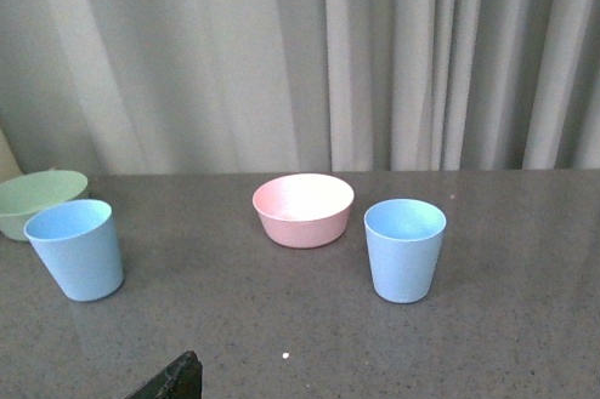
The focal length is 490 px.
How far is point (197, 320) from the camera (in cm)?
45.8
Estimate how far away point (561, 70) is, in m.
0.653
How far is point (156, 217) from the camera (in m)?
0.628
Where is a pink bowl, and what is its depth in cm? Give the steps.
Position in the image: (304, 209)
Opposite edges: (256, 211), (349, 211)
Size in pixels = 349 - 256 = 93 px
Actual size ≈ 11.4 cm
Distance = focal length × actual size / size in pixels = 490 × 11.4 / 93 = 60.1 cm
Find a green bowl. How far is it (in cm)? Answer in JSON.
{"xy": [10, 203], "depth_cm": 61.1}
